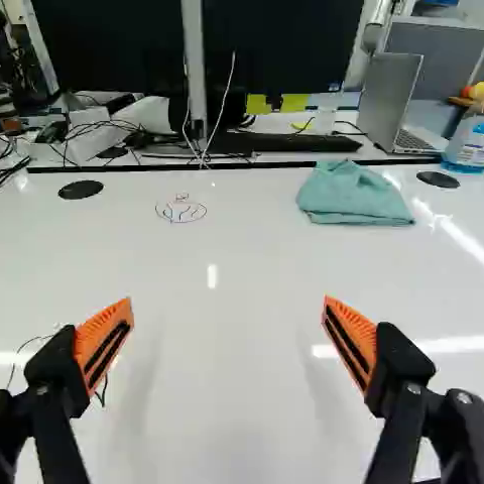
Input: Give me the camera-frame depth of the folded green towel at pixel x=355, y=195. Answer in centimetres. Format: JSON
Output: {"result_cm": 44.1}
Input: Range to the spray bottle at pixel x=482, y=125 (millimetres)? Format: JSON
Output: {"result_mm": 535}
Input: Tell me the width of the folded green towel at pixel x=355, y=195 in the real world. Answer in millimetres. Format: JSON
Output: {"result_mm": 195}
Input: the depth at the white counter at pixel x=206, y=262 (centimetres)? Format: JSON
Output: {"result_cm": 33.7}
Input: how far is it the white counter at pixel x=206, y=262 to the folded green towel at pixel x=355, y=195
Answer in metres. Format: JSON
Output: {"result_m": 0.310}
